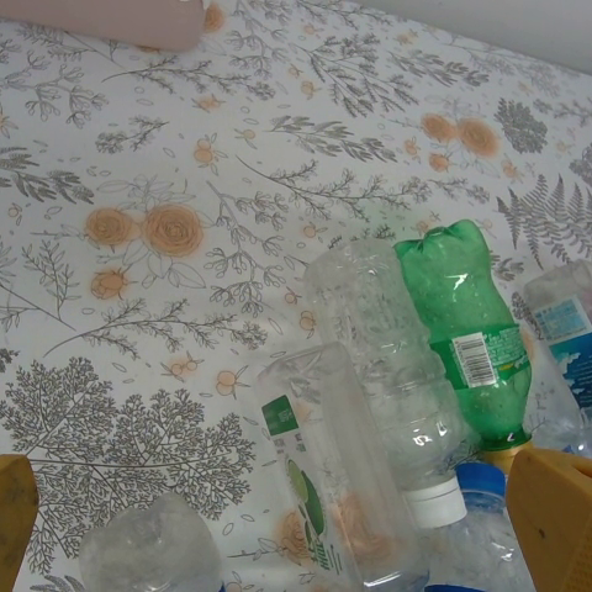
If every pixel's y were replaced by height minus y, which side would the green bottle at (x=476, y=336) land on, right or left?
right
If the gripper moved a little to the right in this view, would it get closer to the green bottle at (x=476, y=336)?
yes
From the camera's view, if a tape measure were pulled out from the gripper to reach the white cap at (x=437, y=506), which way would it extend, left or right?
right
